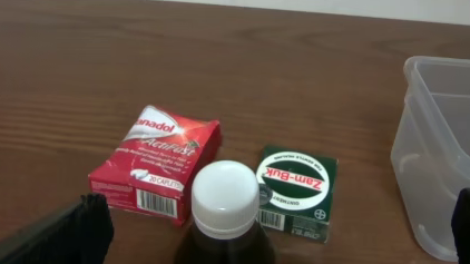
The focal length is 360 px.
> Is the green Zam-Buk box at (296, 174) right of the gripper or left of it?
right
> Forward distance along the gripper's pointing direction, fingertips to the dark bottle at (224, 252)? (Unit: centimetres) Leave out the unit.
4.3
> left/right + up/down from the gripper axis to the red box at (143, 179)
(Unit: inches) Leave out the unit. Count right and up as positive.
(-3.6, -4.0)
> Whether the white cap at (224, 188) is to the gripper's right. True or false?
false
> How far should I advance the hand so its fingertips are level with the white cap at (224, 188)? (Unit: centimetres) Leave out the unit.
5.1
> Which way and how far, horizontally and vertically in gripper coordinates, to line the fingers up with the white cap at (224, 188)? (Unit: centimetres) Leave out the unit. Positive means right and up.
(-2.1, -4.0)
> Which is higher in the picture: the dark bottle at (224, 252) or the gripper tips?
the gripper tips
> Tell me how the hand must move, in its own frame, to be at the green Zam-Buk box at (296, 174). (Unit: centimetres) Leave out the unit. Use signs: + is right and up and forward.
(1.9, -11.5, 14.9)
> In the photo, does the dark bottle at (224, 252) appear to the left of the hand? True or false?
true
